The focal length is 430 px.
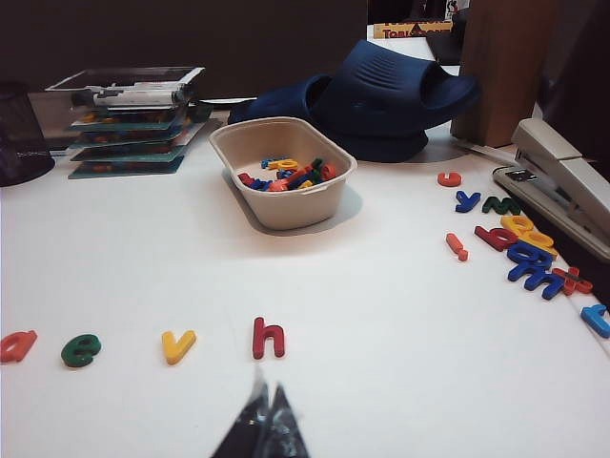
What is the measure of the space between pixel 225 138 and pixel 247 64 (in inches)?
8.56

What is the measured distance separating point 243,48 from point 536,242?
0.485m

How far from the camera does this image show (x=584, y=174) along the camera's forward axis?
35.4 centimetres

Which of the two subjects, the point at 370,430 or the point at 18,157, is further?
the point at 18,157

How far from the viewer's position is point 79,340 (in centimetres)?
29.1

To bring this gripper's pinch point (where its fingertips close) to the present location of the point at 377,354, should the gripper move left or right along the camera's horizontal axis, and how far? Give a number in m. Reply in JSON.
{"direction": "right", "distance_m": 0.051}

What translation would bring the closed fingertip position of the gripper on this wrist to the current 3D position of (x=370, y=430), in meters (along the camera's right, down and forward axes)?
(0.041, 0.071, 0.136)

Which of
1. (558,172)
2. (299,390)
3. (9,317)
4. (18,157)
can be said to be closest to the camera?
(299,390)

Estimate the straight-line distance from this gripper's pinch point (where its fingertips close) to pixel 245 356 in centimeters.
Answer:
19.1

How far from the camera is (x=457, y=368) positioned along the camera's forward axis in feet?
0.856

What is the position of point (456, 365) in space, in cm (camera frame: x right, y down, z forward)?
(8.8, 8.3, 26.3)

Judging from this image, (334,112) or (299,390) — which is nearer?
(299,390)

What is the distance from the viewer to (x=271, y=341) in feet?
0.945

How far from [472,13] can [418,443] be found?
443mm

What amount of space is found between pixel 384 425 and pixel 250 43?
1.843 ft

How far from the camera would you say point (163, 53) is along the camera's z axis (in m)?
0.638

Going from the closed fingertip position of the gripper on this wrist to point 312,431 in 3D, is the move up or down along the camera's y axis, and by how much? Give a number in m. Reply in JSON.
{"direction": "down", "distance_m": 0.072}

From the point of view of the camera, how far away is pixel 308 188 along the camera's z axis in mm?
361

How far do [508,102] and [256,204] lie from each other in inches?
12.62

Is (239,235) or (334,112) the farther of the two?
(334,112)

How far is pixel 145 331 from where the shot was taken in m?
0.302

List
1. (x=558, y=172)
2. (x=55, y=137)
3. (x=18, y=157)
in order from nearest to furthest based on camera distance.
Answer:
(x=558, y=172) → (x=18, y=157) → (x=55, y=137)

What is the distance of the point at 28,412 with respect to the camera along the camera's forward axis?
0.828 feet

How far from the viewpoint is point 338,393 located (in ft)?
0.825

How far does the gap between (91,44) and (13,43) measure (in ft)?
0.371

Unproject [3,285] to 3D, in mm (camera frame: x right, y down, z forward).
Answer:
(-251, 47, 354)

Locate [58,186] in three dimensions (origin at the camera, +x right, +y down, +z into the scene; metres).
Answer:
(-0.291, -0.047, 0.503)
